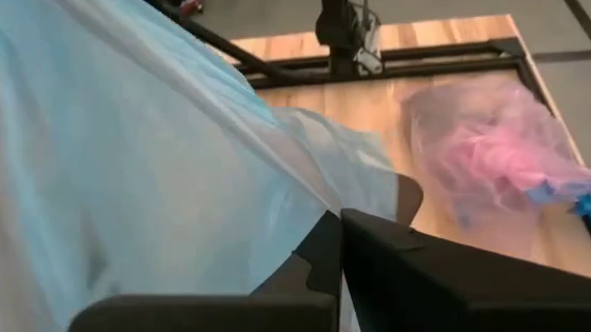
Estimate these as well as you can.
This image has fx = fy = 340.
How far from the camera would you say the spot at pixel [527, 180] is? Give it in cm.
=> 44.5cm, roughly.
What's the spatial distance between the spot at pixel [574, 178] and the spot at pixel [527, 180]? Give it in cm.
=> The distance is about 5.2cm.
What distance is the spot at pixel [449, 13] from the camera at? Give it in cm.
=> It's about 199.1cm away.
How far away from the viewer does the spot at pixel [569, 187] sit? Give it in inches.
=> The spot at pixel [569, 187] sits about 16.5in away.
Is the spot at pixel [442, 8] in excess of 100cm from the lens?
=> Yes
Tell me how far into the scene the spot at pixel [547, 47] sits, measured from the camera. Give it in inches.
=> Close to 68.2in.
